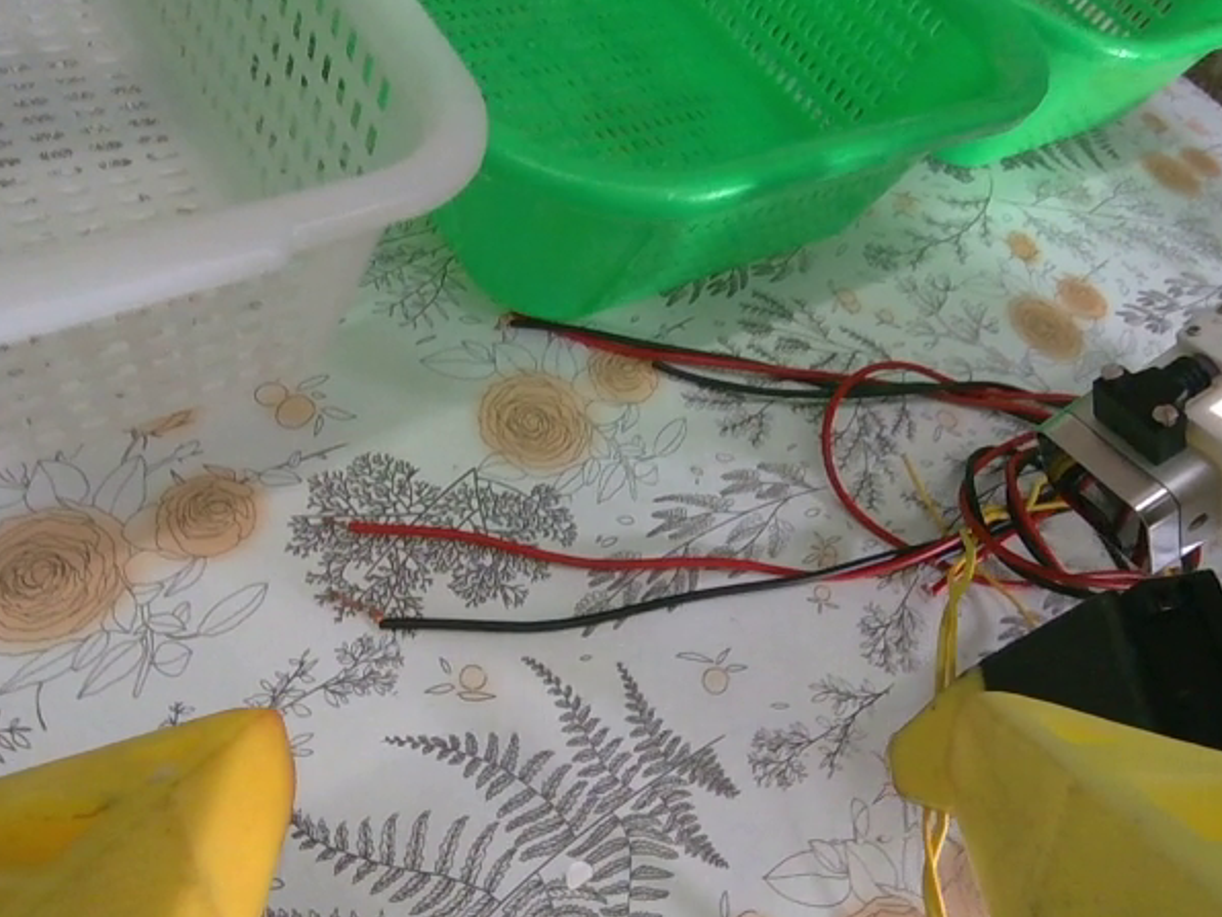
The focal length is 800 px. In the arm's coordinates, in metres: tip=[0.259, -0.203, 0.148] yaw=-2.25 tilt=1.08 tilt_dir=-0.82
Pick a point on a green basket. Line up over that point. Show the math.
Green basket: at (700, 113)
Where the gripper would land: (481, 882)
Error right in the picture ≈ 0.076 m
Error up in the picture ≈ 0.331 m
Picture right, in the arm's axes = (cos(yaw), sin(yaw)) = (cos(-2.25), sin(-2.25)) = (-0.628, -0.778)
Picture up, in the arm's axes = (-sin(yaw), cos(yaw)) = (0.778, -0.628)
Move = error right * picture right + error up * picture up = 0.076 * (-0.628, -0.778) + 0.331 * (0.778, -0.628) = (0.210, -0.267) m
Goal = tip + move = (0.259, -0.203) + (0.210, -0.267) = (0.469, -0.470) m
Distance to move = sqrt(0.210^2 + (-0.267)^2) = 0.340 m
Lined up already (within 0.02 m)? 0.340 >= 0.02, so no
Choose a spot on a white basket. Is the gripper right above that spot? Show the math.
White basket: at (189, 140)
Where the gripper would land: (481, 882)
Error right in the picture ≈ -0.131 m
Error up in the picture ≈ 0.235 m
Picture right, in the arm's axes = (cos(yaw), sin(yaw)) = (cos(-2.25), sin(-2.25)) = (-0.628, -0.778)
Picture up, in the arm's axes = (-sin(yaw), cos(yaw)) = (0.778, -0.628)
Move = error right * picture right + error up * picture up = -0.131 * (-0.628, -0.778) + 0.235 * (0.778, -0.628) = (0.265, -0.046) m
Goal = tip + move = (0.259, -0.203) + (0.265, -0.046) = (0.524, -0.249) m
Distance to move = sqrt(0.265^2 + (-0.046)^2) = 0.269 m
Lined up (within 0.02 m)? 0.269 >= 0.02, so no
